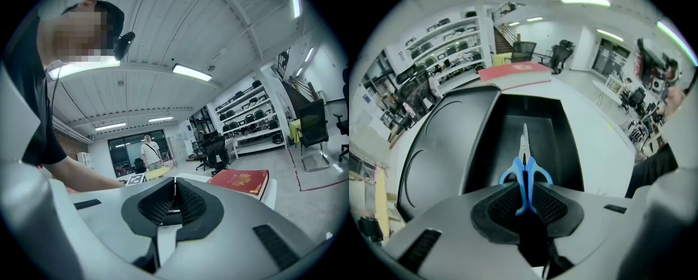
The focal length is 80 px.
- Which is farther out, the spot at <578, 192> or the spot at <530, 89>?
= spot at <530, 89>
- Which is farther out, the spot at <529, 91> or the spot at <471, 72>?
= spot at <471, 72>
- Which is farther out, the spot at <512, 87> or the spot at <559, 78>?
= spot at <559, 78>
- What distance separates the spot at <559, 71> from the camera? [millimeters]
= 1571
